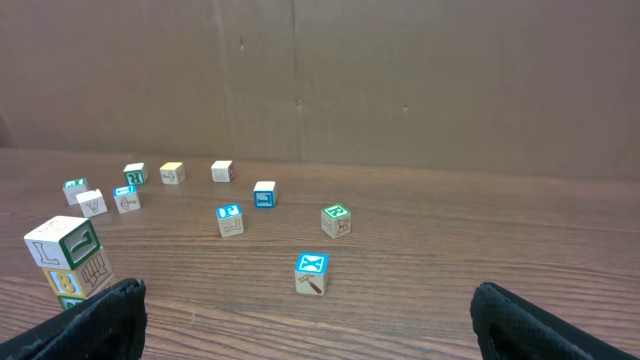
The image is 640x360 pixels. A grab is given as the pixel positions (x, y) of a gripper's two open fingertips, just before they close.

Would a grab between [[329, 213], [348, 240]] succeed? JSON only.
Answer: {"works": true}

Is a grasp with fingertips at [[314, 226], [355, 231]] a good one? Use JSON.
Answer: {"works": true}

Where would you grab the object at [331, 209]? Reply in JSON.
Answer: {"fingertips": [[314, 234], [354, 217]]}

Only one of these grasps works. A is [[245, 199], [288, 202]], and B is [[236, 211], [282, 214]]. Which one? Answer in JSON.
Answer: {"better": "A", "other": "misses"}

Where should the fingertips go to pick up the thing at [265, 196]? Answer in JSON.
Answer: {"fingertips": [[250, 200], [283, 200]]}

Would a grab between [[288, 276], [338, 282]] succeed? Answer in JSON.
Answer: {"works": true}

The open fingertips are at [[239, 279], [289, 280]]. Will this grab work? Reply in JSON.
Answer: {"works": false, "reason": "misses"}

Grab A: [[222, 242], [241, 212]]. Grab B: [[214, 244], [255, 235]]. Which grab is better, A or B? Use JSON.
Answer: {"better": "A", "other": "misses"}

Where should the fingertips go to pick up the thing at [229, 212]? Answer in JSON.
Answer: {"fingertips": [[211, 230], [250, 221]]}

